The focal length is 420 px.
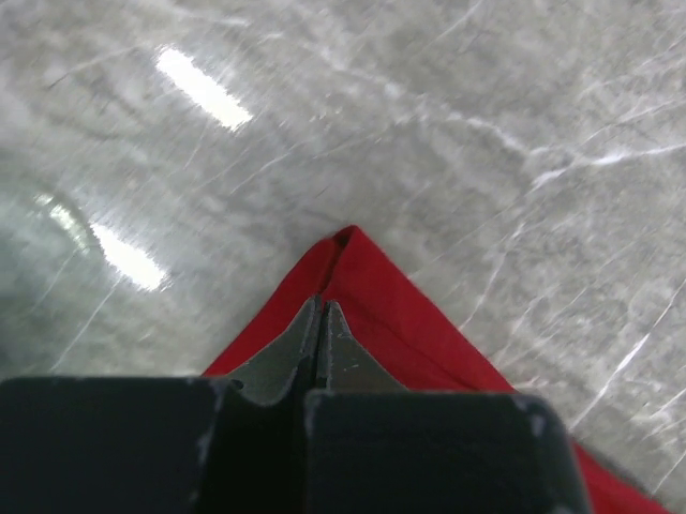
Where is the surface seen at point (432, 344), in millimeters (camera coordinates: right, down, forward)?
(52, 48, 239)

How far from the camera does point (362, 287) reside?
0.222m

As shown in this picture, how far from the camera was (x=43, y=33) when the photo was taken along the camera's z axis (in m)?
0.169

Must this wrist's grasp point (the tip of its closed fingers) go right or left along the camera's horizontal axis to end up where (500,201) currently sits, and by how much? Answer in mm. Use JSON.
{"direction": "right", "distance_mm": 93}

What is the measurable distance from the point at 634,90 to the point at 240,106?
0.700 feet

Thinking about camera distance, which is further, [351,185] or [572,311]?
[572,311]

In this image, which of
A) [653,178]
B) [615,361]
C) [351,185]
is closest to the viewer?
[351,185]

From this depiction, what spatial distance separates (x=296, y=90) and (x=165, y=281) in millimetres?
111

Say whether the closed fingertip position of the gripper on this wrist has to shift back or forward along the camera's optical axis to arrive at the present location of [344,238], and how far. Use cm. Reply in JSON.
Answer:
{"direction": "forward", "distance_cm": 6.7}

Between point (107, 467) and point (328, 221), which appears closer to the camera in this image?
point (107, 467)

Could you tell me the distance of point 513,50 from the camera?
211 millimetres

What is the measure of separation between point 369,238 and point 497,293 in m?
0.087

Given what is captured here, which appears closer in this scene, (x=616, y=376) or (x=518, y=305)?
(x=518, y=305)

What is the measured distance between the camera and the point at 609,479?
11.92 inches

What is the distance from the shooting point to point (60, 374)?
8.04 inches

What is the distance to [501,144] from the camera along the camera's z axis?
22.2 cm

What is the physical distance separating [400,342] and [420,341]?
13 millimetres

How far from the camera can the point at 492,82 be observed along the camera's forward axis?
0.697 feet

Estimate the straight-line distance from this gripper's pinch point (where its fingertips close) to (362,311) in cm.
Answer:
7.7

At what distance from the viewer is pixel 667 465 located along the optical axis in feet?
1.031

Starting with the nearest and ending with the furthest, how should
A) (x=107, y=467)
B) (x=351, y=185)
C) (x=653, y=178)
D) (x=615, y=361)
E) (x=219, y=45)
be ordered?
(x=107, y=467)
(x=219, y=45)
(x=351, y=185)
(x=653, y=178)
(x=615, y=361)

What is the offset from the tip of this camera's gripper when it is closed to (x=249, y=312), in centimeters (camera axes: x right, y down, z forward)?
(-4.2, 0.9, 6.7)

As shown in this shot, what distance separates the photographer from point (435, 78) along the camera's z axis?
0.676ft

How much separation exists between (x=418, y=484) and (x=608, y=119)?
0.869ft

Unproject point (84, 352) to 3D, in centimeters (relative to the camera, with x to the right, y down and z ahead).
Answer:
(-12.6, 4.6, 20.4)

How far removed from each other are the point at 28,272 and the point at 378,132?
0.580ft

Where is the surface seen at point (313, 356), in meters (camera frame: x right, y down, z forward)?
(-0.006, 0.022, 0.096)
